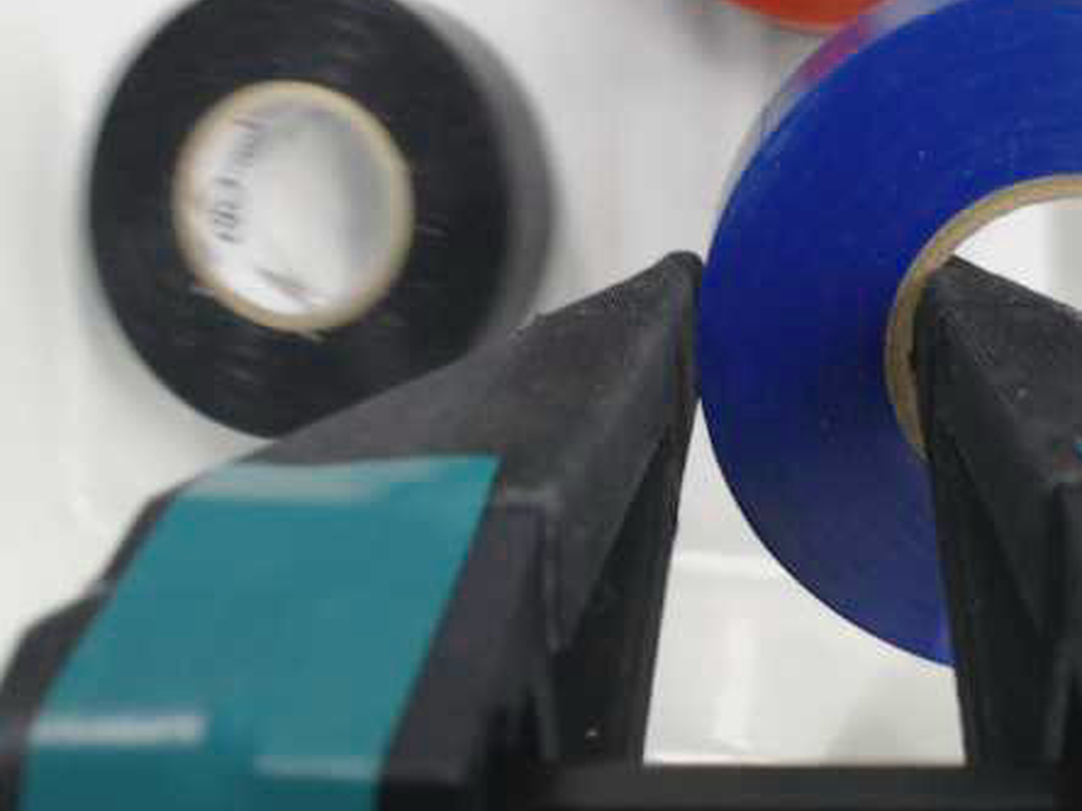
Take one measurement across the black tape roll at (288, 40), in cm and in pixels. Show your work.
Real size ≈ 7.0 cm
Opposite edges: (101, 276), (521, 93)
Apparent size = √((521 − 101)² + (276 − 93)²) = 458 px
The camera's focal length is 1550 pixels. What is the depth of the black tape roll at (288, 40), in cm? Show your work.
Depth = focal length × real size / apparent size = 1550 × 7.0 / 458 = 23.7 cm
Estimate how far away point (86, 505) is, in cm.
25.9
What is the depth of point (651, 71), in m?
0.240
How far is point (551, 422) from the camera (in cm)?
11.0
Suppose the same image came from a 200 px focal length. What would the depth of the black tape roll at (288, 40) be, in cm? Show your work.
Depth = focal length × real size / apparent size = 200 × 7.0 / 458 = 3.1 cm
